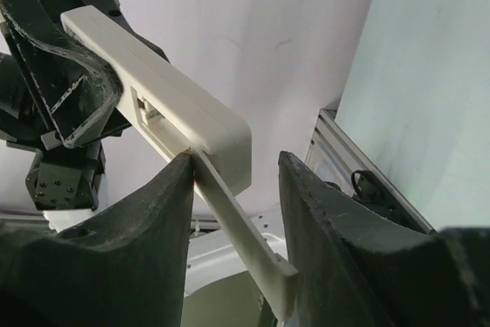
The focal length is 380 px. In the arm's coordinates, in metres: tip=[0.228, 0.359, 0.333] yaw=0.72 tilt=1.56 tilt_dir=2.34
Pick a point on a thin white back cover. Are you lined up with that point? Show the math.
Thin white back cover: at (242, 236)
Going straight down, the gripper lands at: (244, 160)
Gap right in the image ~ 0.016 m
Gap up in the image ~ -0.035 m
Image right, in the arm's axes = (cos(yaw), sin(yaw)) = (cos(0.72), sin(0.72)) = (0.752, 0.659)
Image up, in the arm's axes = (-sin(yaw), cos(yaw)) = (-0.659, 0.752)
Move = gap right * image right + gap up * image up = 0.016 * (0.752, 0.659) + (-0.035) * (-0.659, 0.752) = (0.035, -0.016) m
Target = tip + move = (0.228, 0.359) + (0.035, -0.016) = (0.263, 0.343) m
Length of the move = sqrt(0.035**2 + (-0.016)**2) = 0.038 m
Lined up (within 0.02 m)? 0.038 >= 0.02, so no
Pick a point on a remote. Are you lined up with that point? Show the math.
Remote: at (161, 91)
Going straight down, the gripper lands at: (244, 160)
Gap right in the image ~ 0.002 m
Gap up in the image ~ 0.026 m
Image right, in the arm's axes = (cos(yaw), sin(yaw)) = (cos(0.72), sin(0.72)) = (0.752, 0.659)
Image up, in the arm's axes = (-sin(yaw), cos(yaw)) = (-0.659, 0.752)
Move = gap right * image right + gap up * image up = 0.002 * (0.752, 0.659) + 0.026 * (-0.659, 0.752) = (-0.016, 0.021) m
Target = tip + move = (0.228, 0.359) + (-0.016, 0.021) = (0.212, 0.380) m
Length of the move = sqrt((-0.016)**2 + 0.021**2) = 0.026 m
Lined up (within 0.02 m)? 0.026 >= 0.02, so no
